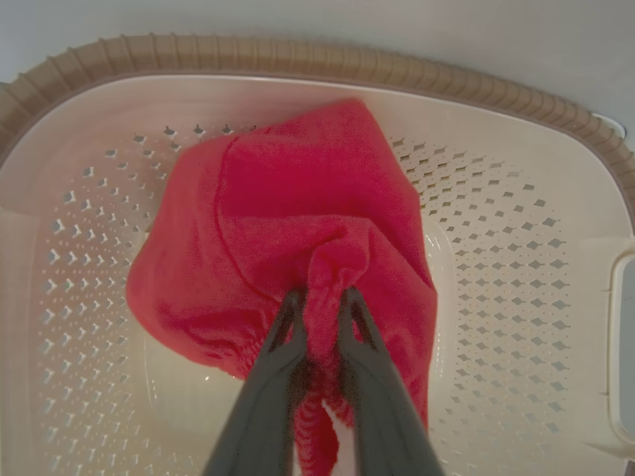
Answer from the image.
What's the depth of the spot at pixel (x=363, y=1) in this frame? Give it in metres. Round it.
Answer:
Maybe 0.12 metres.
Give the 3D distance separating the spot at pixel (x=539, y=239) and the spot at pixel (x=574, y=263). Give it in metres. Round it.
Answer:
Around 0.02 metres, point to point.
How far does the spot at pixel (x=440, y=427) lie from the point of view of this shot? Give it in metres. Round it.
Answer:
I'd say 0.24 metres.
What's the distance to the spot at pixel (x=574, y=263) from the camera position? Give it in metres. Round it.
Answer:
Roughly 0.18 metres from the viewpoint.
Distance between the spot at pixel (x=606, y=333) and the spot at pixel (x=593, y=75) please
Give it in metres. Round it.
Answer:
Around 0.12 metres.
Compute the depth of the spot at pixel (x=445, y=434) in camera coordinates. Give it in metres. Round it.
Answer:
0.23 metres or so.
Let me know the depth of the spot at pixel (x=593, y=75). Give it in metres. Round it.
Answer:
It's about 0.15 metres away.
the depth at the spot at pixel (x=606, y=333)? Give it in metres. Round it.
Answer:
Approximately 0.17 metres.
